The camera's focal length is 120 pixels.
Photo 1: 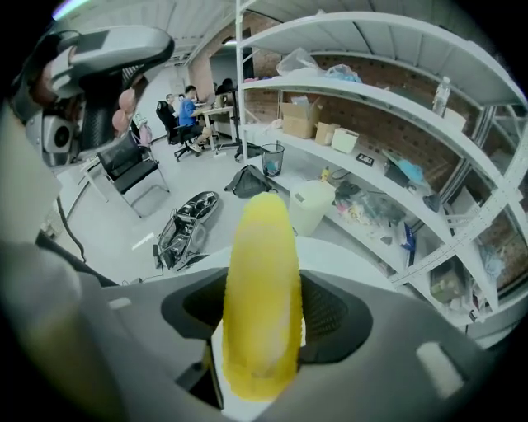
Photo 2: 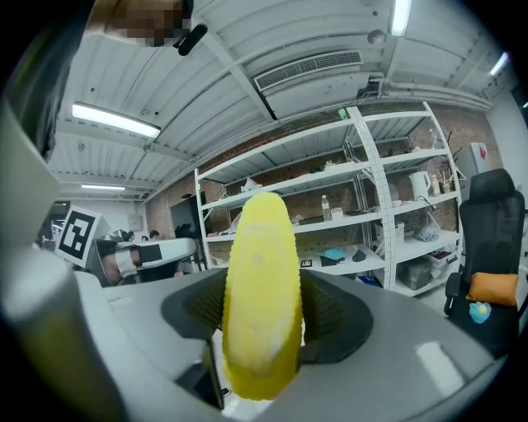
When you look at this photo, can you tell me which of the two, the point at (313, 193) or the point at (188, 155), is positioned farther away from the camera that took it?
The point at (188, 155).
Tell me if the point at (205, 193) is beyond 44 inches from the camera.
Yes.
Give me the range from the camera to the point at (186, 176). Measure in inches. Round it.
104 inches.
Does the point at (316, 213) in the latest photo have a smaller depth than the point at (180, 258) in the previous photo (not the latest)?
No.
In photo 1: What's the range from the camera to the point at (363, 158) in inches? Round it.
25 inches.
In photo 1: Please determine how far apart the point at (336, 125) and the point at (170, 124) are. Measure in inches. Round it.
116 inches.
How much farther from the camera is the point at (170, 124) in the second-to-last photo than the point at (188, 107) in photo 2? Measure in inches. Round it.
22 inches.
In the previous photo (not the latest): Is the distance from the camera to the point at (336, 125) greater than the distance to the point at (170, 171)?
No.
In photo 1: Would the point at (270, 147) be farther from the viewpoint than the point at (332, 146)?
Yes.
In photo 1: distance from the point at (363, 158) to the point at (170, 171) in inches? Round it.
96 inches.
